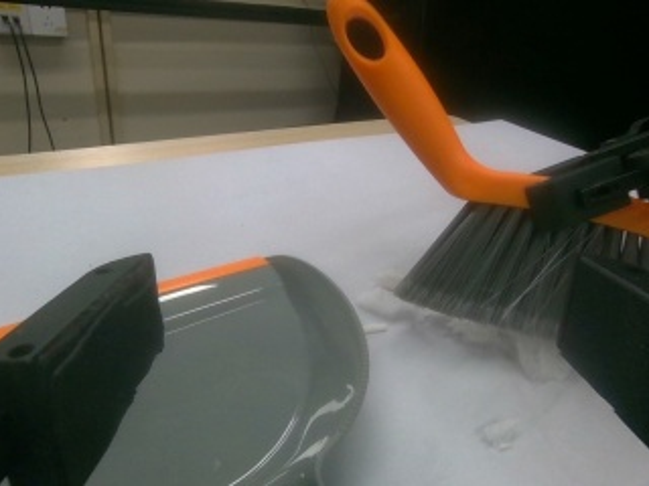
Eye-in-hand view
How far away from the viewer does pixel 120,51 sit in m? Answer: That's 1.29 m.
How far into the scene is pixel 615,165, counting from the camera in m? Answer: It's 0.19 m away.
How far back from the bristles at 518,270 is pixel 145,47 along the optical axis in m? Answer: Depth difference is 1.12 m.
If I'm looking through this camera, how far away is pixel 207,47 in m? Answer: Somewhere near 1.45 m.
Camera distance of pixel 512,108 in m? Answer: It's roughly 1.17 m from the lens.
